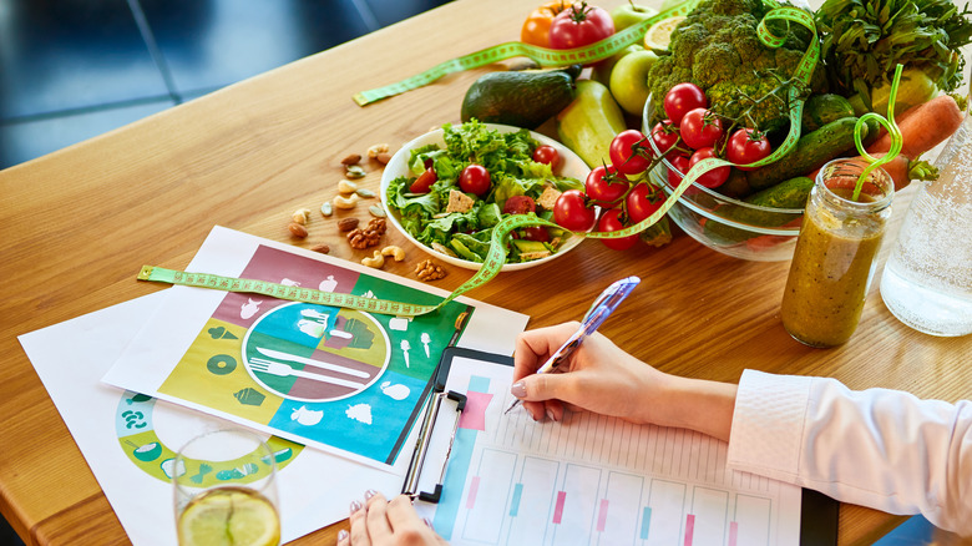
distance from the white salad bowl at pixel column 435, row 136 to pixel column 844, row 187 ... 389 mm
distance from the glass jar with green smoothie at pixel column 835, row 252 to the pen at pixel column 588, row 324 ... 187 mm
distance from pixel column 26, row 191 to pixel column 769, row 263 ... 648 mm
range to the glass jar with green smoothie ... 870 mm
